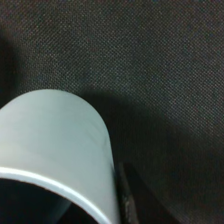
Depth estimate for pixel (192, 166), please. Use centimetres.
I'd say 22.4 cm.
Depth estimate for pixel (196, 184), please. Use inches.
That's 8.9 in.
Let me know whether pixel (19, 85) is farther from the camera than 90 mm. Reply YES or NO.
YES
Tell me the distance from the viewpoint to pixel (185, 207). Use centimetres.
22.6 cm or so.
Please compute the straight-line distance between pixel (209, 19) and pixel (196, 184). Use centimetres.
Roughly 12.6 cm in a straight line.
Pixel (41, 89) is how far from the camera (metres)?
Somewhere near 0.203 m.
